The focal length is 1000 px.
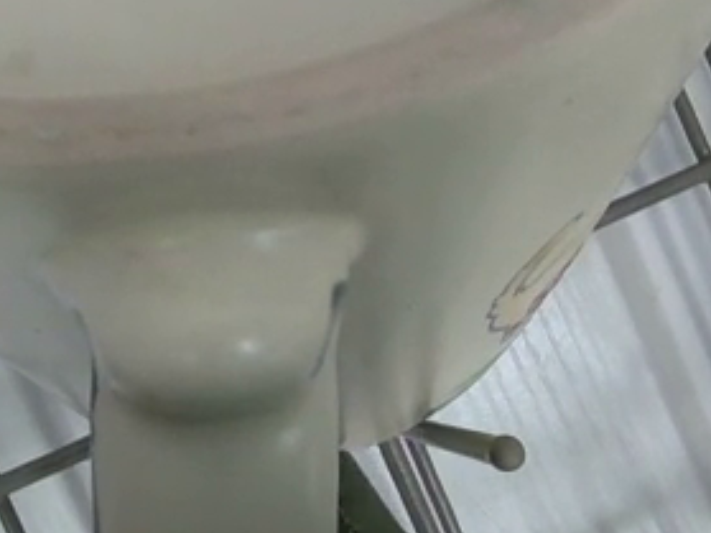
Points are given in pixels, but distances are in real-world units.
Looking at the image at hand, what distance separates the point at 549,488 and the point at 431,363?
0.144m

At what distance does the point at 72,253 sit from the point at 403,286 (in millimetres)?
30

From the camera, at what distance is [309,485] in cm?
7.6

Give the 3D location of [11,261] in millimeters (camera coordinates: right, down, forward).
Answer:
(-27, 0, 75)

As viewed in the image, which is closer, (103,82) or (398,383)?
(103,82)

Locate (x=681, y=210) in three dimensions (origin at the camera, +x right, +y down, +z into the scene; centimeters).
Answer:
(7.9, -1.3, 25.5)

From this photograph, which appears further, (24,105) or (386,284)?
(386,284)

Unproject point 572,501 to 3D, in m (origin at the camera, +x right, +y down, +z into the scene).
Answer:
(0.052, 0.057, 0.244)

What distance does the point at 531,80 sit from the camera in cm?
6.8

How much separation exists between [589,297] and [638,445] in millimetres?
38

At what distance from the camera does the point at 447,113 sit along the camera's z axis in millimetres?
67

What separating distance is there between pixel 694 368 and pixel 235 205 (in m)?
0.207

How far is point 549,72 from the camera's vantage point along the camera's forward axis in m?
0.068

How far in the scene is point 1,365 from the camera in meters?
0.219

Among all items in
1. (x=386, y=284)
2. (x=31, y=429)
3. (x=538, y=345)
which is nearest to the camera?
(x=386, y=284)

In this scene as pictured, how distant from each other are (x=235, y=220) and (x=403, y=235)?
0.050 feet

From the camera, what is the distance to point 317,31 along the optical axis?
6.9 cm

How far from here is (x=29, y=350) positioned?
9.0 cm

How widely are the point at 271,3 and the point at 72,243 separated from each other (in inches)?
0.87

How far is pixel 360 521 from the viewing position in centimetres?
11.1

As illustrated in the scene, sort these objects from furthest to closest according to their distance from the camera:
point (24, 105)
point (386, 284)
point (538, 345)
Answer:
1. point (538, 345)
2. point (386, 284)
3. point (24, 105)

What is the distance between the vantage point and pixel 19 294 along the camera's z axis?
0.262 feet
